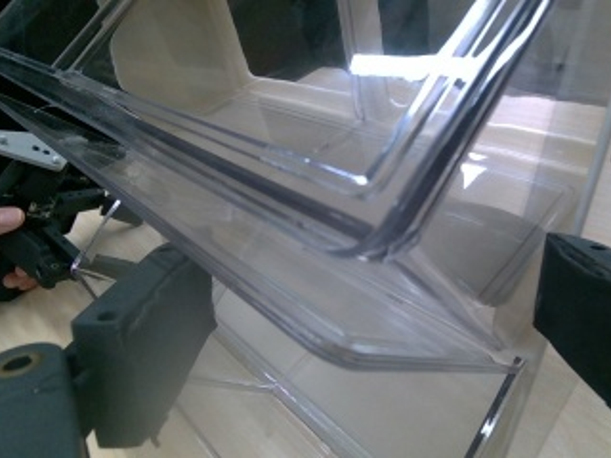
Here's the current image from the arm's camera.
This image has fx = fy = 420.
The z-distance from the camera to point column 281, row 401 is 257 millimetres.
Between point column 453, row 411 and point column 201, row 367, the more distant from the lens is point column 201, row 367.
From the viewpoint of this photo, point column 207, row 348 is 304 millimetres away.
A string stretched from point column 201, row 367 to point column 281, row 401 would measure 68 millimetres.
Relative to the camera, point column 252, row 315 sits at a depth of 314 millimetres.
Along the camera's viewing axis, point column 69, row 218 is 405 millimetres out.
